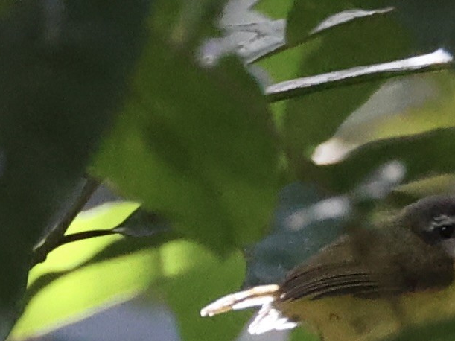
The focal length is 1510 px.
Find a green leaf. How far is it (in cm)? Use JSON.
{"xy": [195, 148], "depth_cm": 41.6}
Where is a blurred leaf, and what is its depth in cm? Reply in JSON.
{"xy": [427, 153], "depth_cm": 53.4}
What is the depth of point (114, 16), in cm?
37.2
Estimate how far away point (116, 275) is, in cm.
65.8
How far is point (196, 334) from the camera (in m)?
0.632
